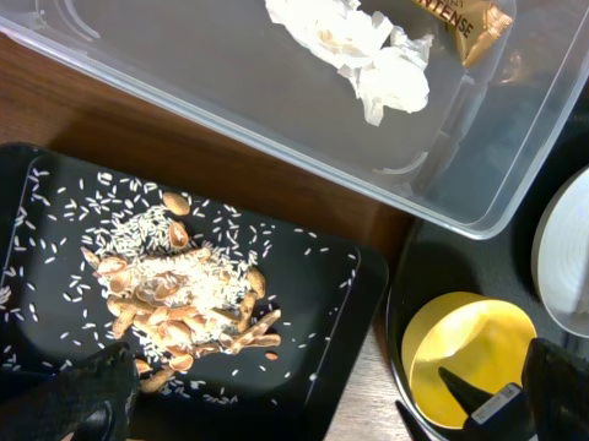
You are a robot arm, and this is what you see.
### The surface at (473, 250) — depth? Reply in plain English.
Looks like 34.6 centimetres.

### Next: the surface at (443, 336) or the surface at (577, 381), which is closer to the camera? Reply in plain English.
That would be the surface at (577, 381).

### I want to know how far the surface at (577, 388) is from the camera. Reply in plain English.
Depth: 7.0 centimetres.

### What's the range from the camera to the surface at (409, 23)? Reply in plain English.
The surface at (409, 23) sits about 29.2 centimetres away.

### What distance is the surface at (25, 222) from the camera at? Reply in plain English.
That's 29.1 centimetres.

### I want to know how far the surface at (398, 178) is from the camera. Reply in plain English.
Its depth is about 31.5 centimetres.

